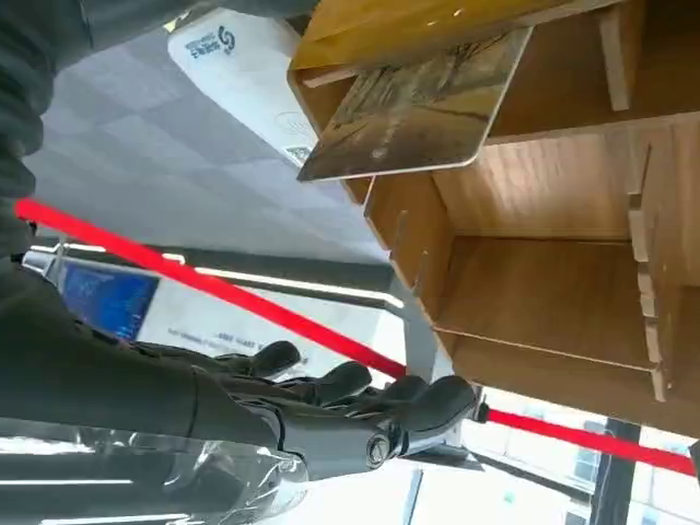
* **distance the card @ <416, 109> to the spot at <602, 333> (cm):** 12.6
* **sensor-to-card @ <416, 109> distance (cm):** 11.4
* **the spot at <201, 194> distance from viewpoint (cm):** 302.0
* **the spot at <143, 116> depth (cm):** 221.2
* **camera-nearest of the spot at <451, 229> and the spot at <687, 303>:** spot at <687, 303>
